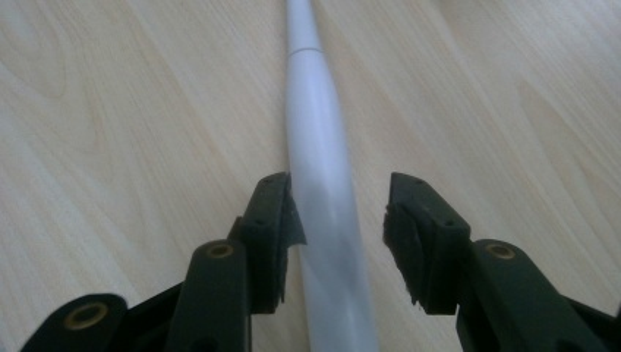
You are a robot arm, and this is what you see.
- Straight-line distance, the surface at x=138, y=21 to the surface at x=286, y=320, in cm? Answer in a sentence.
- My estimate is 15.4 centimeters.
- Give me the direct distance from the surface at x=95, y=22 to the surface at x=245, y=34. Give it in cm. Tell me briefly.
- Around 7.0 centimeters, point to point.
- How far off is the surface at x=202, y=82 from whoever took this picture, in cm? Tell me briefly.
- Around 14.9 centimeters.
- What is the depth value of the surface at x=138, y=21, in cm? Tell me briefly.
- 15.1 centimeters, roughly.
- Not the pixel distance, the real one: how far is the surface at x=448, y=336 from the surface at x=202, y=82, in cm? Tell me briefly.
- About 15.9 centimeters, straight-line.
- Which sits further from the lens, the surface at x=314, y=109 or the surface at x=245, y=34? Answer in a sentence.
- I'd go with the surface at x=245, y=34.
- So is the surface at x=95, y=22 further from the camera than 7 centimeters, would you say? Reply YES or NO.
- YES
